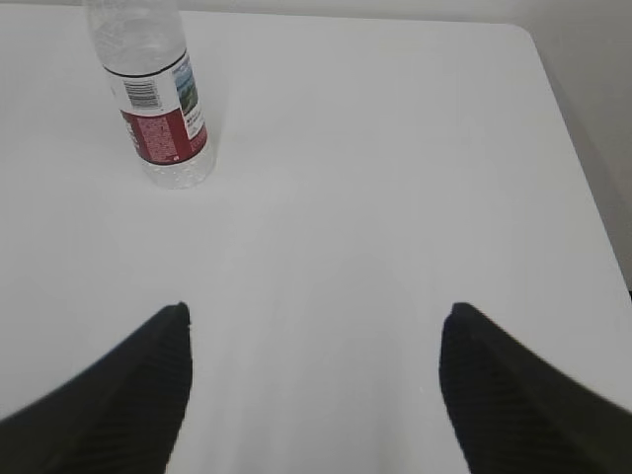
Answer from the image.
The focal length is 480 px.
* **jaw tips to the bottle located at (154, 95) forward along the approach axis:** 26.7 centimeters
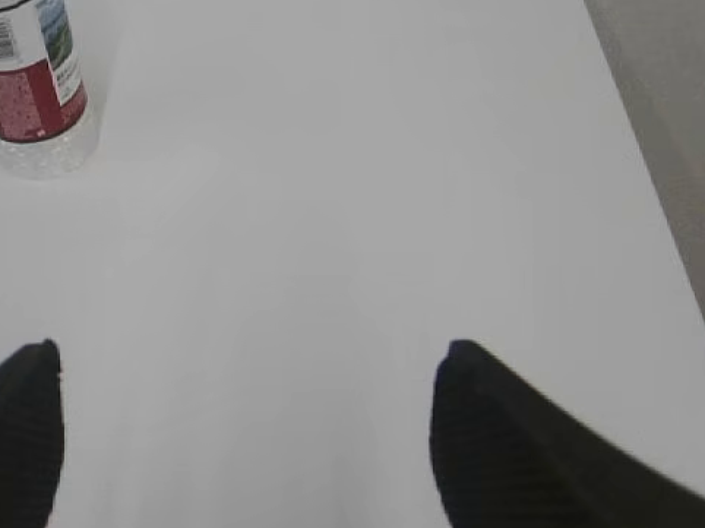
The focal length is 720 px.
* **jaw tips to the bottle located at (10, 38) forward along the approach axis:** 26.8 centimeters
